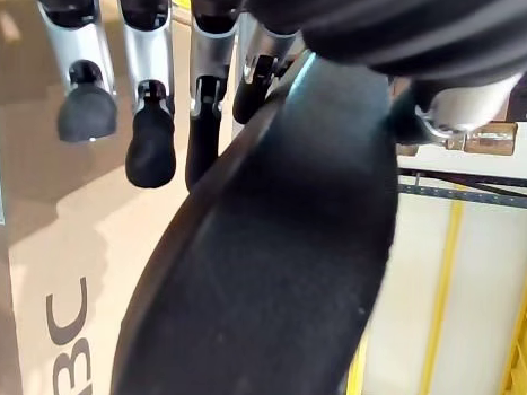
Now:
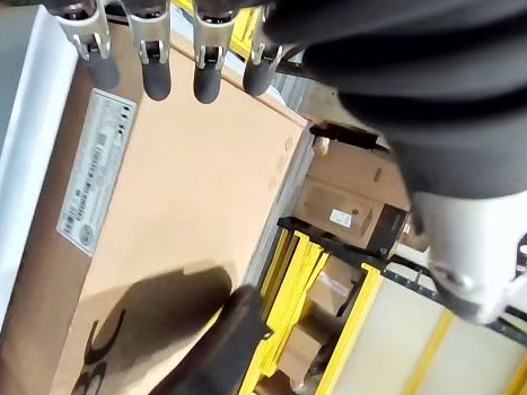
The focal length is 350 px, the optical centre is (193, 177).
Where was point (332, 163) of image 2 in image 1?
hidden
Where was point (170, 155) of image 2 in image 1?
hidden
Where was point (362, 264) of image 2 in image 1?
hidden
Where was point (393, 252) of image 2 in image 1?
hidden
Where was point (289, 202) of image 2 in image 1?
hidden
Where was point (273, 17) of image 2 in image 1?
on the gripper
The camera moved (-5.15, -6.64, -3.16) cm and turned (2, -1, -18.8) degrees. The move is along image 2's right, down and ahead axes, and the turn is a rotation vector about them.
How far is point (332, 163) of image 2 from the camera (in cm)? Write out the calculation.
Match in image 1: hidden, so can't triangulate
Depth by eye ≈ 194.7 cm
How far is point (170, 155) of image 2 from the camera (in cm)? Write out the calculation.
Match in image 1: hidden, so can't triangulate
Depth by eye ≈ 31.8 cm
